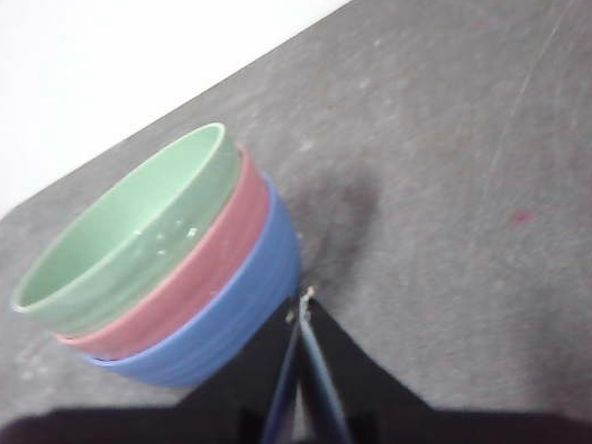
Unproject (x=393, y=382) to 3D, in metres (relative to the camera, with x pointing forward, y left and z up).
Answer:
(0.088, -0.017, -0.028)

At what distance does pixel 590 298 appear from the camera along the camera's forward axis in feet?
0.725

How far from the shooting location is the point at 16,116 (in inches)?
35.37

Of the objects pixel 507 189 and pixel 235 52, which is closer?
pixel 507 189

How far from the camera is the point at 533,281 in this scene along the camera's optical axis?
0.795 ft

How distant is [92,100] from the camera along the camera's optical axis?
866 mm

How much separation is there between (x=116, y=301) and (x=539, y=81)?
0.987 feet

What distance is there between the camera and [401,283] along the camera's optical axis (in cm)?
29.0

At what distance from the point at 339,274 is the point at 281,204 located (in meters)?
0.066

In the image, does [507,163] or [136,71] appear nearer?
[507,163]

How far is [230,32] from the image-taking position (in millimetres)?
769

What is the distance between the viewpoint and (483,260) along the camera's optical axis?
26.8cm

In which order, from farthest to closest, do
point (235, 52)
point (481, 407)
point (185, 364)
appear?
point (235, 52) > point (185, 364) > point (481, 407)

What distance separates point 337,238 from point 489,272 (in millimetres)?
117

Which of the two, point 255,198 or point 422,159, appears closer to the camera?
point 255,198

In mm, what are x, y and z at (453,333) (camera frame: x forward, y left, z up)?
(249, -77, -54)

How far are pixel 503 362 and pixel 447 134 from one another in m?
0.186

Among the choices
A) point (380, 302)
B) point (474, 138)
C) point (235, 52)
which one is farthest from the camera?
point (235, 52)

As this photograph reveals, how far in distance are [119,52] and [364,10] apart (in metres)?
0.400

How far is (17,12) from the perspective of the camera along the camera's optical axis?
2.551ft

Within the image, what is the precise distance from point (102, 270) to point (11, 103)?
2.648 ft

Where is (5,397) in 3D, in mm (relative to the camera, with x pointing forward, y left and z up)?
(470, 266, -160)

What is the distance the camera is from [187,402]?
0.264 feet
